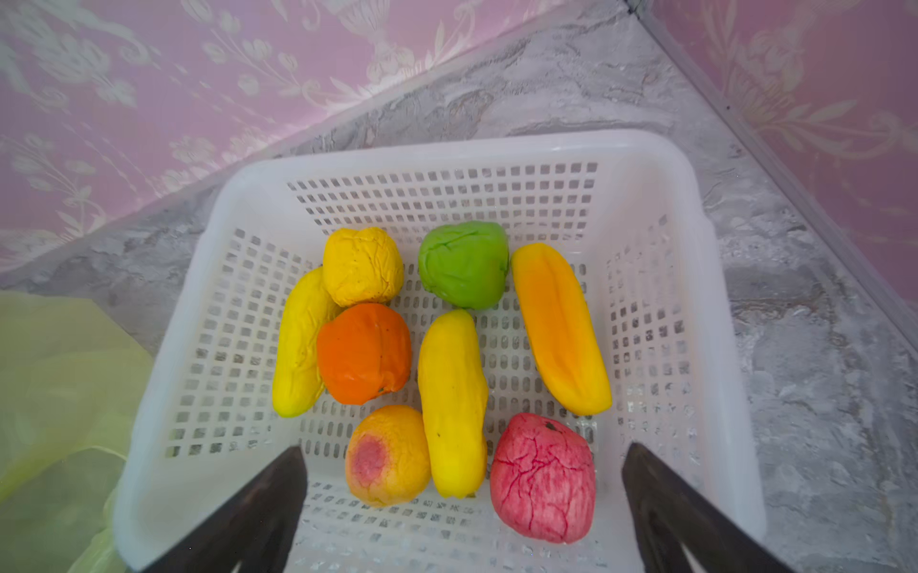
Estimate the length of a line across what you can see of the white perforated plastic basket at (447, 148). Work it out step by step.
True size: about 35.8 cm
Edge pixels: (158, 351), (738, 351)
Apparent size = 738 - 158 = 580 px
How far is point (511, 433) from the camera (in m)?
0.210
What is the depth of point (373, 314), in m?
0.247
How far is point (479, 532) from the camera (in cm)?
21.5
